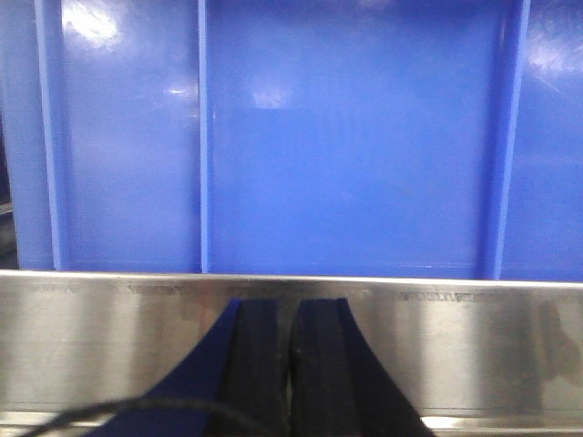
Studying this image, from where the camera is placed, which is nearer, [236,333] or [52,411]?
[236,333]

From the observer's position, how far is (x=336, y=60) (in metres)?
0.19

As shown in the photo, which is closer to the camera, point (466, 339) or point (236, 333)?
point (236, 333)

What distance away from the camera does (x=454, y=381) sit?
211 mm

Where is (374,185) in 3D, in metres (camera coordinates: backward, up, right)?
(-0.204, 0.006, 0.042)

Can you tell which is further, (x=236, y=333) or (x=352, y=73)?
(x=352, y=73)

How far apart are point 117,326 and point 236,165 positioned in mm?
93

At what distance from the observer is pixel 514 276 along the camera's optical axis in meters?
0.21

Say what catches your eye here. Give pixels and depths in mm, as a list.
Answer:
- ribbed blue bin wall (346, 137): 199 mm
- rail (110, 338): 208 mm

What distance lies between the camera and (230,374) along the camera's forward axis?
0.08m

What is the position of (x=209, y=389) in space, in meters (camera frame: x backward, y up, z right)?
(-0.072, -0.030, -0.011)

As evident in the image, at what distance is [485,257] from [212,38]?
150 mm

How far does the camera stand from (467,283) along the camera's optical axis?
0.20 m

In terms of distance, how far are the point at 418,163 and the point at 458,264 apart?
4.8 centimetres

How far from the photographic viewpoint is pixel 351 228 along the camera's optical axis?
0.20 m

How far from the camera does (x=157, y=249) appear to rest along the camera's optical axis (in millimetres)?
206

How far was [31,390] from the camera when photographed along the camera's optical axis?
8.22 inches

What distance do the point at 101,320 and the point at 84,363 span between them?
2.1 centimetres
